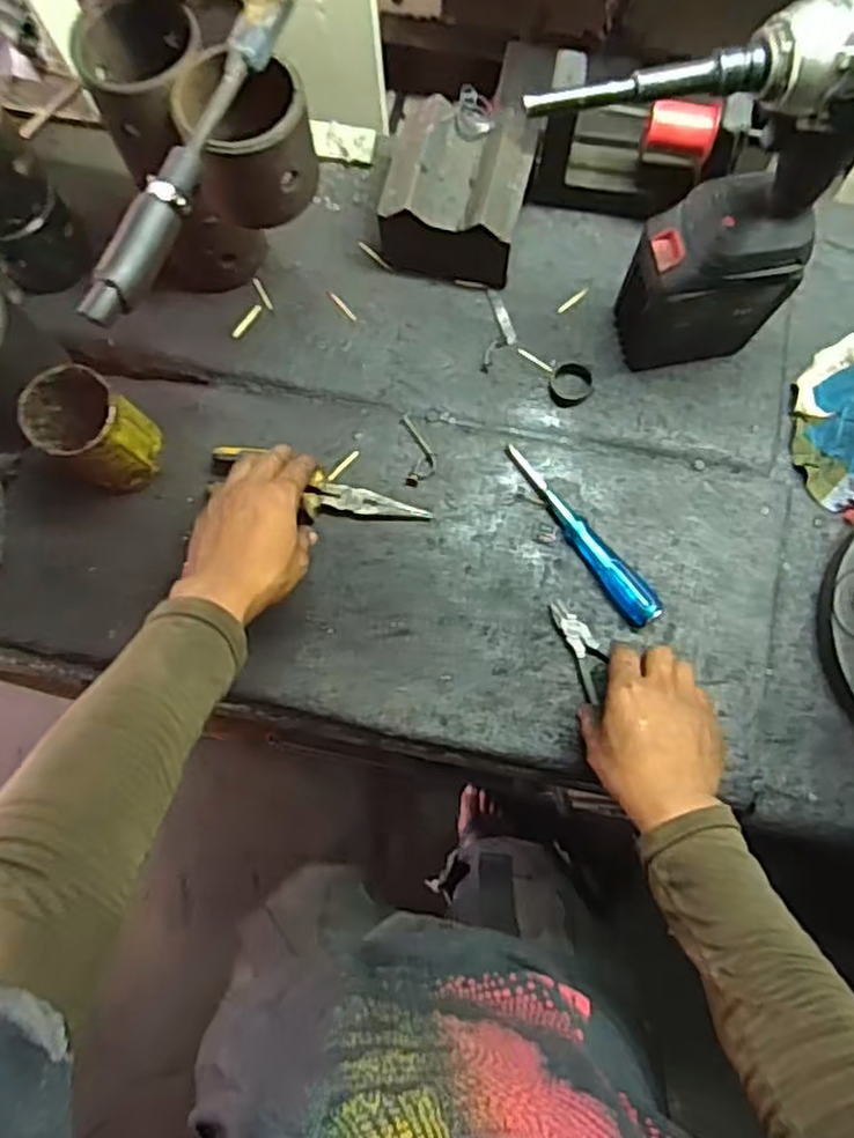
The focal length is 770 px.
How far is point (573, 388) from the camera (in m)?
0.693
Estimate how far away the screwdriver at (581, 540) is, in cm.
66.4
